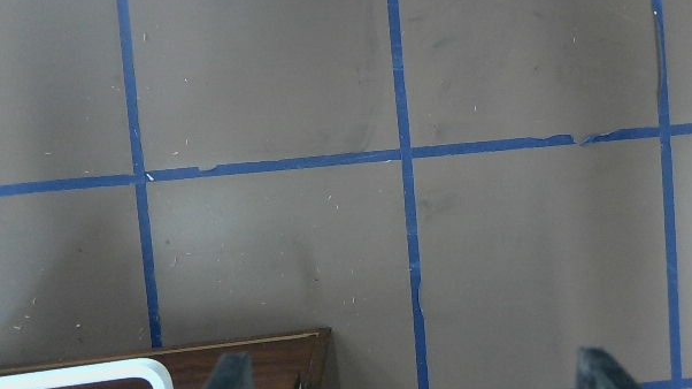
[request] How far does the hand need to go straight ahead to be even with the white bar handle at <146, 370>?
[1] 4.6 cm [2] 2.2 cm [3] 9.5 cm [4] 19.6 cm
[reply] 4
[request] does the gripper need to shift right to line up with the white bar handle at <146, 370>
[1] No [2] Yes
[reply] 1
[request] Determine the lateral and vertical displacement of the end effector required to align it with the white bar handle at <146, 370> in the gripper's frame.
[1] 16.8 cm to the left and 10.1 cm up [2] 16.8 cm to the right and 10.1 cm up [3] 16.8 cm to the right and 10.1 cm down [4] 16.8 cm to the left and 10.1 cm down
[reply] 4
